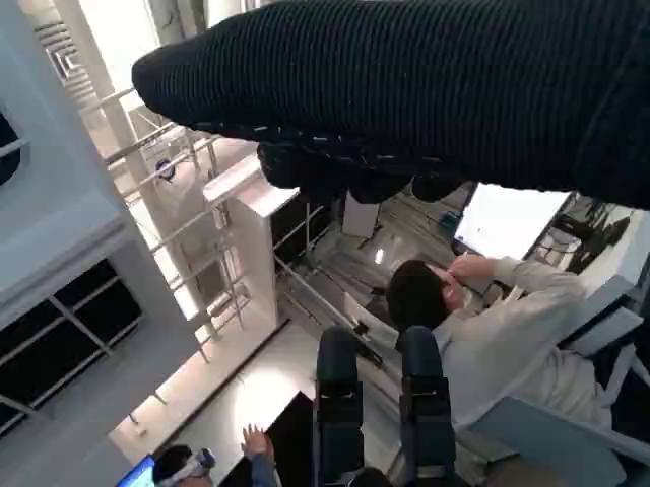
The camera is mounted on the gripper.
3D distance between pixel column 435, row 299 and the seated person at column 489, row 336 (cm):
16.7
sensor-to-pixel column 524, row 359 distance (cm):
96.6
